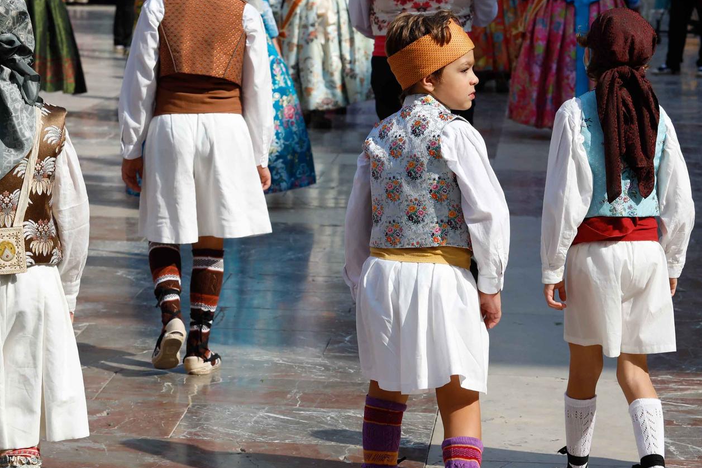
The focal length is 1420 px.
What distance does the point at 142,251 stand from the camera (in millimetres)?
7644

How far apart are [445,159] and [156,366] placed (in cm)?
230

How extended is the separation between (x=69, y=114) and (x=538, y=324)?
6752 mm

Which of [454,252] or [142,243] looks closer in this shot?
[454,252]

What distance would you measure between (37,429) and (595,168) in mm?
1677

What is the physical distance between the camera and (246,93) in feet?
18.8

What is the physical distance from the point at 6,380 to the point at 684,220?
1.94 meters

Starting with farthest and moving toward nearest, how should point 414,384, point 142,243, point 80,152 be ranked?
point 80,152, point 142,243, point 414,384

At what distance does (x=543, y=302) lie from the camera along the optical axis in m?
6.76

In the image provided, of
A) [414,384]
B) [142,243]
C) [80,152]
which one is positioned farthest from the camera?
[80,152]

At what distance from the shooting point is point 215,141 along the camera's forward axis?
5.58 meters

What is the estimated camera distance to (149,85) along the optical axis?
5.56m

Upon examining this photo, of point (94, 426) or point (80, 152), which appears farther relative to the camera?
point (80, 152)

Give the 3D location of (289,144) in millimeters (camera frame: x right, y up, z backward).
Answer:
(-377, 544, -8734)

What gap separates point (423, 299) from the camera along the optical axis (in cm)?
376

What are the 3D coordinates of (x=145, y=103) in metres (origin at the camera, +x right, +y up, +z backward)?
(-0.79, 0.51, -5.57)

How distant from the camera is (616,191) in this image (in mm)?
3962

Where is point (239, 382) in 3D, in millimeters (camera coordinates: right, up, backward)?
(-431, -573, -5505)

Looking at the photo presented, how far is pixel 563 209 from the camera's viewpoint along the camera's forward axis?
13.0 feet

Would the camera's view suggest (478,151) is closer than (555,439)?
Yes

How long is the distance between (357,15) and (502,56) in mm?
6618

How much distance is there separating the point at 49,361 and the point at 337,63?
7939mm

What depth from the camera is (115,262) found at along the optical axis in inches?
291
